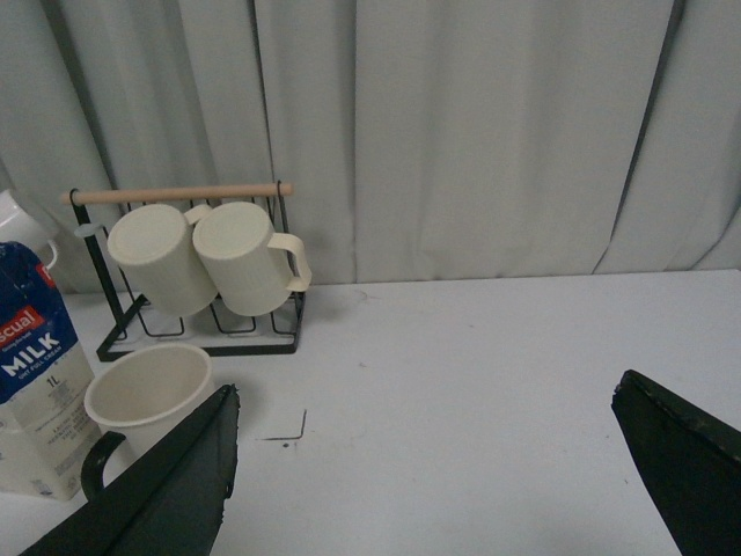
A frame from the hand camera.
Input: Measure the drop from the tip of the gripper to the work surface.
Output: Roughly 0.260 m
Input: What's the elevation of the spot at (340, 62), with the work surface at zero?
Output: Roughly 0.288 m
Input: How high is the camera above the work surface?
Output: Roughly 0.331 m
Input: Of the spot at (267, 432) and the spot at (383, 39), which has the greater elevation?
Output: The spot at (383, 39)
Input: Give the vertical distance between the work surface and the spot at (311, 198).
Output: Roughly 0.136 m
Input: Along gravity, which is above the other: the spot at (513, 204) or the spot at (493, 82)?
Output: The spot at (493, 82)
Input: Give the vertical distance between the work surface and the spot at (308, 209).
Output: Roughly 0.121 m
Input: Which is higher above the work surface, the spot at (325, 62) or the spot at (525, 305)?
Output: The spot at (325, 62)
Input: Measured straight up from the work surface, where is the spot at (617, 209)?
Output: Roughly 0.104 m
